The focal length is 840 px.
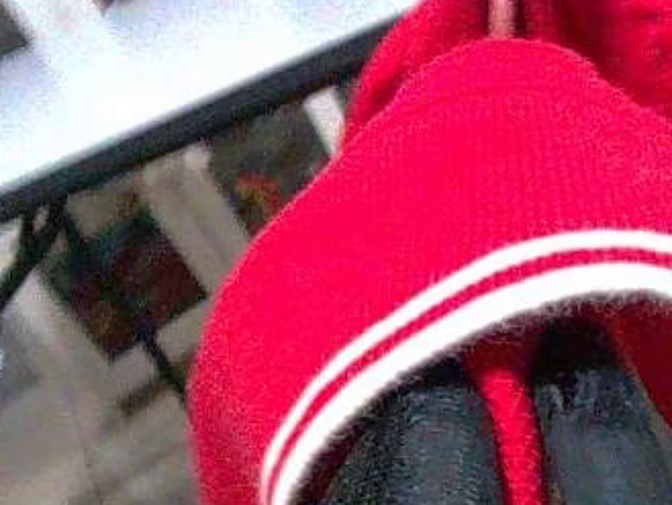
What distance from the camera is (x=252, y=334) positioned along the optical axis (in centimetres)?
8.5

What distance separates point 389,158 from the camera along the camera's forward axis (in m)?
0.08

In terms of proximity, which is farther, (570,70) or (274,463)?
(570,70)

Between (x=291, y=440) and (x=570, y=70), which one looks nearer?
(x=291, y=440)

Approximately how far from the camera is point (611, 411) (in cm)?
6.7

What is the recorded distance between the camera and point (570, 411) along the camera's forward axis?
68 millimetres

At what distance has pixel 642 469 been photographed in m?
0.06

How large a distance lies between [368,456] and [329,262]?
0.063 ft

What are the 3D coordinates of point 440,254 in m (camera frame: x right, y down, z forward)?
(0.008, 0.000, 0.066)

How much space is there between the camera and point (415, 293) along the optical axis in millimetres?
64

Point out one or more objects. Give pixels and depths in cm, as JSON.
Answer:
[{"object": "white-striped cuff", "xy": [532, 303], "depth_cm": 6.1}]

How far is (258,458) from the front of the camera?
76mm

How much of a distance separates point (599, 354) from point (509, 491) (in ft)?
0.06

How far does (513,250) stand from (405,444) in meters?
0.02

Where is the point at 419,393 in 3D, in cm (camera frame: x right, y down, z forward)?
(0.7, 1.2, 7.0)

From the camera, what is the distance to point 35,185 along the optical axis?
23.11 inches
